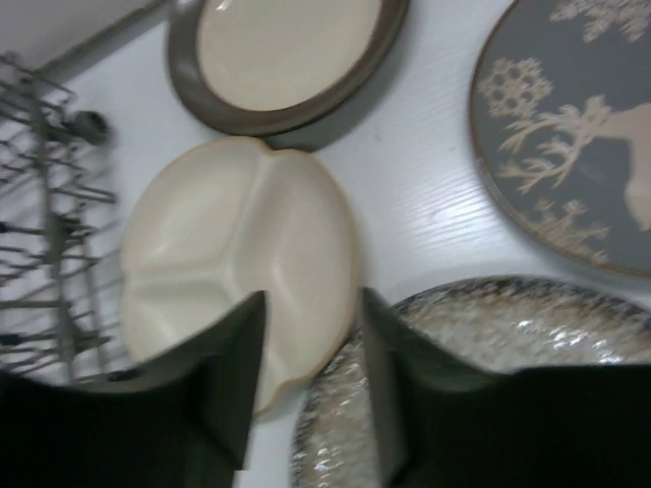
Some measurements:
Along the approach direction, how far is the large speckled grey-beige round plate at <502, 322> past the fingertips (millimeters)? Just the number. 40
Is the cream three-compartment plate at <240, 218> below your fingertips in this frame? no
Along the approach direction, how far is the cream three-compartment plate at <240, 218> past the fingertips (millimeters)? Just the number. 144
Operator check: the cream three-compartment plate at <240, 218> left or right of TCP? left
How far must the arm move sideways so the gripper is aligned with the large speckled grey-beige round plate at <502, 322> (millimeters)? 113 right
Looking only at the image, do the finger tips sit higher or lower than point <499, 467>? higher
